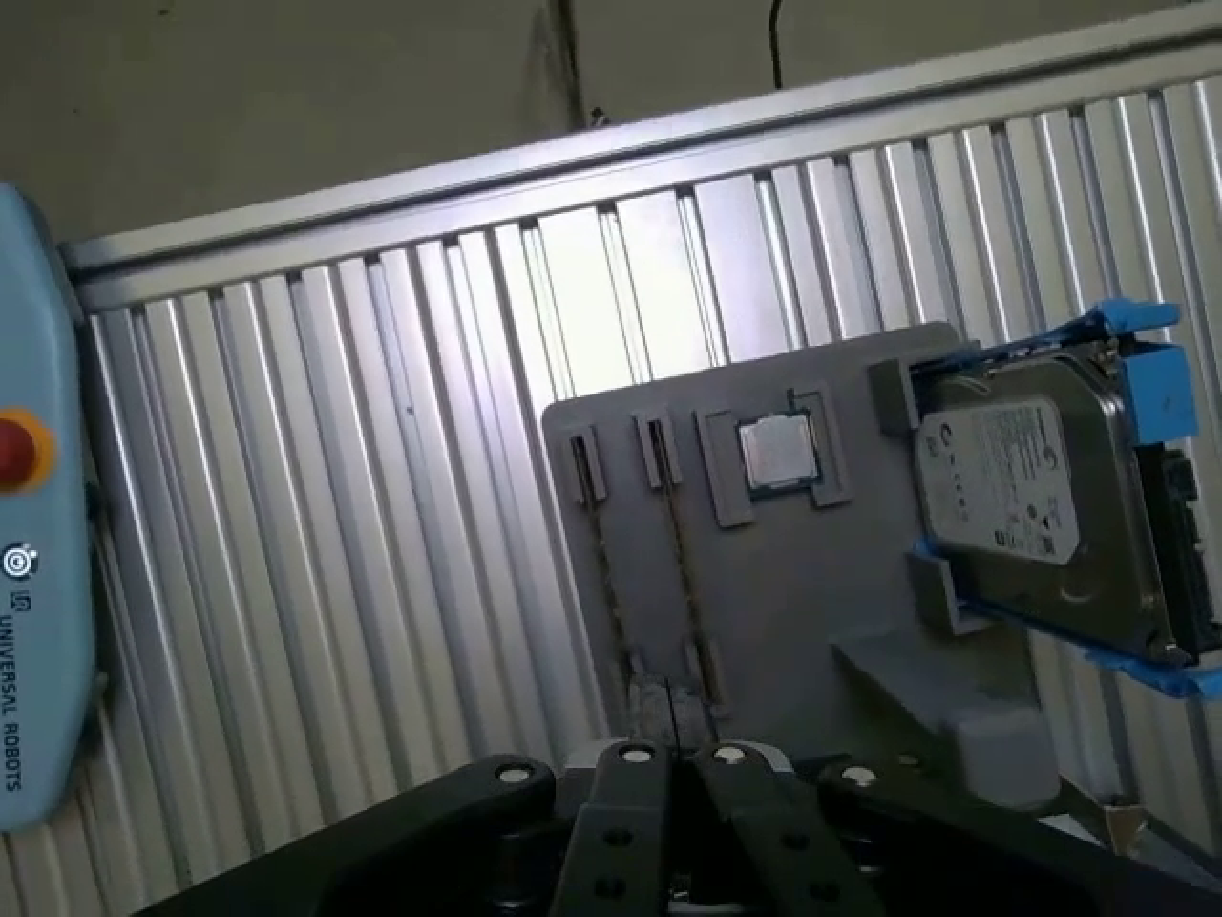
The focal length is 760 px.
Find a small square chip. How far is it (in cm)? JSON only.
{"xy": [776, 449], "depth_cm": 35.4}
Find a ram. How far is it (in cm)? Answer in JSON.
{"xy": [606, 562], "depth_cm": 36.5}
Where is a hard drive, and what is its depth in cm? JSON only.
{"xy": [1030, 486], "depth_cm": 27.0}
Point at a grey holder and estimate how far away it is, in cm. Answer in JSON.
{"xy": [804, 612], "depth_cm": 36.7}
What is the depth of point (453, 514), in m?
0.372
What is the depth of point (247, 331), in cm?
37.1
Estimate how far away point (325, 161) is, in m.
1.171
